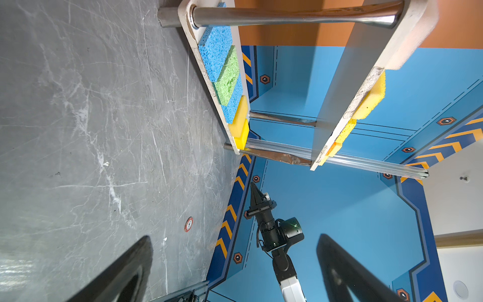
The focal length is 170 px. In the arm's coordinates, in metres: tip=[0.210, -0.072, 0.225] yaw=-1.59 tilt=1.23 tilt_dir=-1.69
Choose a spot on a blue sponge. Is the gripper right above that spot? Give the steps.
Blue sponge: at (230, 108)
Going straight down, the gripper lands at: (6, 162)
Gap right in the image: about 0.356 m
Gap up in the image: about -0.063 m (as if seen from straight overhead; perspective puts the point's pixel above the landing spot)
Image right, in the arm's axes = (cos(yaw), sin(yaw)) = (cos(-1.59), sin(-1.59)) = (-0.019, -1.000)
Image up, in the arm's axes = (-sin(yaw), cos(yaw)) = (1.000, -0.019)
Move = gap right * image right + gap up * image up = 0.356 * (-0.019, -1.000) + (-0.063) * (1.000, -0.019) = (-0.070, -0.355) m
New position = tip + move = (0.210, -0.072) + (-0.070, -0.355) = (0.140, -0.427) m
Distance to move = sqrt((-0.070)^2 + (-0.355)^2) = 0.362 m
Lined up (within 0.02 m)? 0.362 >= 0.02, so no
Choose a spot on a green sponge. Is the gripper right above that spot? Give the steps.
Green sponge: at (225, 84)
Going straight down, the gripper lands at: (6, 162)
Gap right in the image: about 0.317 m
Gap up in the image: about 0.003 m
Image right, in the arm's axes = (cos(yaw), sin(yaw)) = (cos(-1.59), sin(-1.59)) = (-0.019, -1.000)
Image up, in the arm's axes = (-sin(yaw), cos(yaw)) = (1.000, -0.019)
Move = gap right * image right + gap up * image up = 0.317 * (-0.019, -1.000) + 0.003 * (1.000, -0.019) = (-0.003, -0.317) m
New position = tip + move = (0.210, -0.072) + (-0.003, -0.317) = (0.207, -0.389) m
Distance to move = sqrt((-0.003)^2 + (-0.317)^2) = 0.317 m
Lined up (within 0.02 m)? 0.317 >= 0.02, so no
